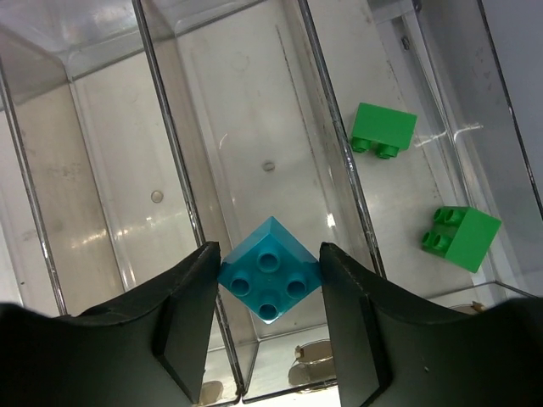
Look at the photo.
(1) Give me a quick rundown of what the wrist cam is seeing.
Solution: Two dark gripper fingers hold a teal toy brick with round studs above clear plastic bins or compartments. Two green bricks lie in the compartment on the right. The compartments to the left look empty.
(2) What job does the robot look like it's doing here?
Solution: It seems to be sorting toy bricks into clear compartments.
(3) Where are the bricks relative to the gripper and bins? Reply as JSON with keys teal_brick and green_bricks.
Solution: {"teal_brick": "between the gripper fingers", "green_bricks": "in the right-hand compartment"}
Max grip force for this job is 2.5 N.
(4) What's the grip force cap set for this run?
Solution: 2.5 N
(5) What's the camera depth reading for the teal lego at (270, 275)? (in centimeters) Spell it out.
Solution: fourteen centimetres
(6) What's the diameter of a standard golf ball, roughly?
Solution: About 43 mm
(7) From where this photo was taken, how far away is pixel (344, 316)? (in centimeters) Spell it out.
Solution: ten centimetres
